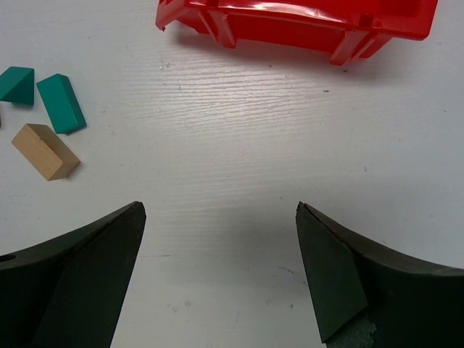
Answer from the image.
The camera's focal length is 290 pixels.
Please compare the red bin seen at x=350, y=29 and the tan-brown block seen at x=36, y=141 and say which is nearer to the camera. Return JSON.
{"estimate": "red bin"}
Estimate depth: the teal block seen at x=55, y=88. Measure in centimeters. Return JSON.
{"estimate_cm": 26}
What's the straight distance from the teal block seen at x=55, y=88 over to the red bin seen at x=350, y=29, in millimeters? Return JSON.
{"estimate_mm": 248}
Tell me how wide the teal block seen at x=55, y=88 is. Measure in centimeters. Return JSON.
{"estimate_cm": 3}
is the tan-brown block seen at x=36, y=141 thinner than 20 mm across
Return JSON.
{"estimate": false}
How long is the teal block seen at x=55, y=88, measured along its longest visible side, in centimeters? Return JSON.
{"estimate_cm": 5}
